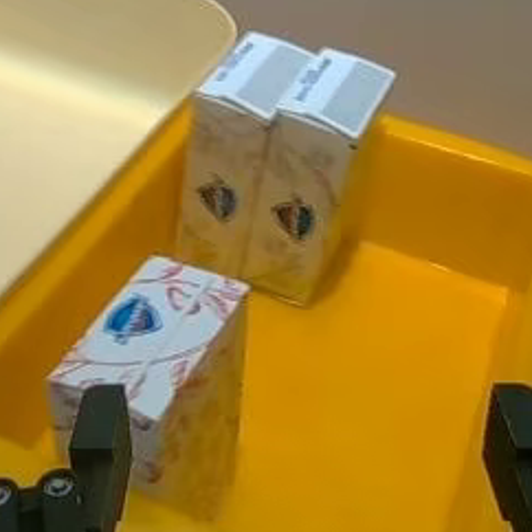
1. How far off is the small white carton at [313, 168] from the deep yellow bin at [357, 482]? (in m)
0.127 m.
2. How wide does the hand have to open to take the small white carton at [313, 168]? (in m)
0.038 m.
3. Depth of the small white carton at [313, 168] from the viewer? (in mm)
356 mm.
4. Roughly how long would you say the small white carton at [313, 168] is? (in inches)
4.5 in.
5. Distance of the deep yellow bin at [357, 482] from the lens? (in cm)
34.1 cm.
